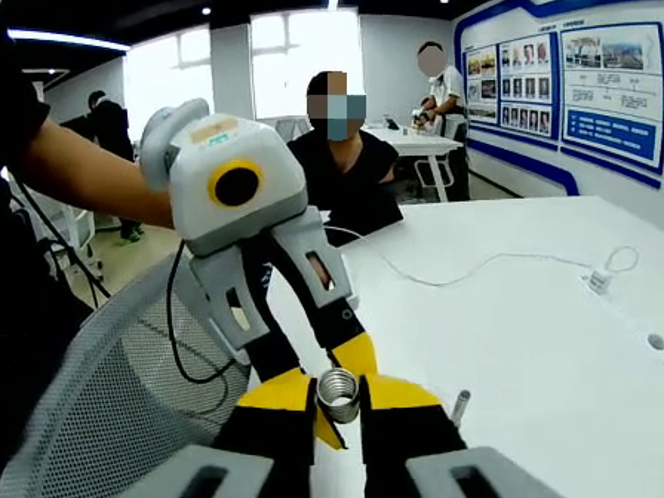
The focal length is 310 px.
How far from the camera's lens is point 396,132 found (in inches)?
110.74

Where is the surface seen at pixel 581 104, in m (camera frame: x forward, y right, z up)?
(1.786, 2.105, 1.180)

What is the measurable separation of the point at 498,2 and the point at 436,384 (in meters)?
4.116

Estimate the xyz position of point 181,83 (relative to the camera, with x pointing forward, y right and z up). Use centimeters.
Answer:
(400.7, -240.1, 255.5)

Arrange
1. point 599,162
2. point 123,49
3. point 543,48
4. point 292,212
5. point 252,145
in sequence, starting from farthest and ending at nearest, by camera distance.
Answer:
point 123,49 > point 543,48 > point 599,162 > point 292,212 > point 252,145

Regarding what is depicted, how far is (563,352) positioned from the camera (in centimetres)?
31.9

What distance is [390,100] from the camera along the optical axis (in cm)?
425.3

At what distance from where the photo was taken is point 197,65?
3.918 metres

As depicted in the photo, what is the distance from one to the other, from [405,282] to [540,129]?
305.2 cm

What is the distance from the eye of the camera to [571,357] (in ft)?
1.007

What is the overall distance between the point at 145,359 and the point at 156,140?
0.237 metres

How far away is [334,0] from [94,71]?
434.2cm

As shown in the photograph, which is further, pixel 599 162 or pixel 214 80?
pixel 214 80

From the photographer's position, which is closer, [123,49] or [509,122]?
[509,122]

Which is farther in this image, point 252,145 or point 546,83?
point 546,83

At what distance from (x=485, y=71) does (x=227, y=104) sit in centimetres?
375.9

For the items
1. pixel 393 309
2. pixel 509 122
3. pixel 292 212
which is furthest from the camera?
pixel 509 122

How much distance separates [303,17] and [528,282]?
15.863 feet

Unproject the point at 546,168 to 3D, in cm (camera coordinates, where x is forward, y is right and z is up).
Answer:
(253.6, 215.9, 78.4)

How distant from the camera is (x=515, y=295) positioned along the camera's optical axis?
44.9 centimetres

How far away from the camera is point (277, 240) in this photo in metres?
0.176

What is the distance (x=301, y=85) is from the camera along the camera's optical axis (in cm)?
415.9

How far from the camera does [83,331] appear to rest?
0.209 meters
